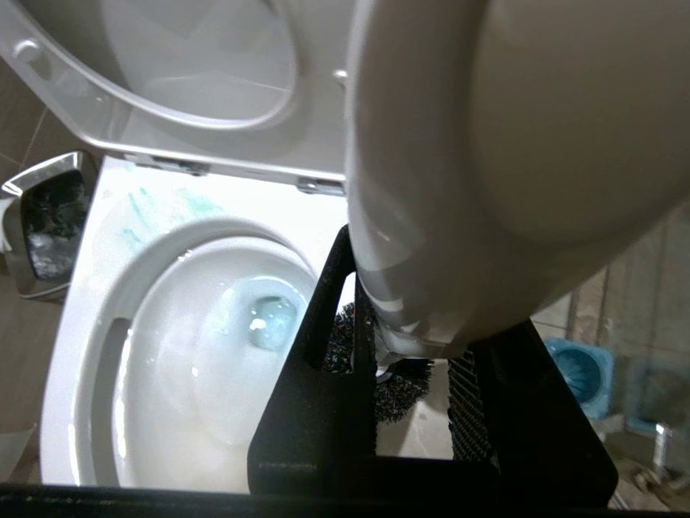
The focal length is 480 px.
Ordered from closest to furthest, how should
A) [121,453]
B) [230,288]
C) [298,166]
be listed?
[298,166] → [121,453] → [230,288]

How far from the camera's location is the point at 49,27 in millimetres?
412

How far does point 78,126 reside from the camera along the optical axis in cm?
55.1

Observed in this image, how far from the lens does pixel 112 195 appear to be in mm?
608

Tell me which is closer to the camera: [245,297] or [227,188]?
[227,188]

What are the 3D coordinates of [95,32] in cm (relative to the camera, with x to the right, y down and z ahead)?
(-22.8, -20.6, 43.6)

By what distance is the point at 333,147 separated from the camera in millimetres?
469

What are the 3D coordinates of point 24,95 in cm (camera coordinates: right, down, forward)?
(-54.7, -27.9, 82.0)

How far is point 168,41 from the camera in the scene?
0.430 meters

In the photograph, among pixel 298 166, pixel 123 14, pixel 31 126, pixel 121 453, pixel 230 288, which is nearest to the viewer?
pixel 123 14

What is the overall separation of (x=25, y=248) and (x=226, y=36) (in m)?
0.573

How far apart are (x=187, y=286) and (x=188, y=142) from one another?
0.740ft

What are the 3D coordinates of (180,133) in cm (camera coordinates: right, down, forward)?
(-17.5, -13.4, 51.0)

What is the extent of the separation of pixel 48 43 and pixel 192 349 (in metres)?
0.423

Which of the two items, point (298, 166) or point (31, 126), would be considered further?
point (31, 126)

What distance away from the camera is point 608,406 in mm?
658

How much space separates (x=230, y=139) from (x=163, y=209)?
0.495 ft

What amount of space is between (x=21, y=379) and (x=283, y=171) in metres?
0.762

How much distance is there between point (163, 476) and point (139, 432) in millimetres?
65

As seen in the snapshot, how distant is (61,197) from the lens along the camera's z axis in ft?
2.768

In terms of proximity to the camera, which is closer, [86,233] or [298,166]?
[298,166]

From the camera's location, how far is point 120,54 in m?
0.454

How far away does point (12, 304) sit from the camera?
87.8 cm
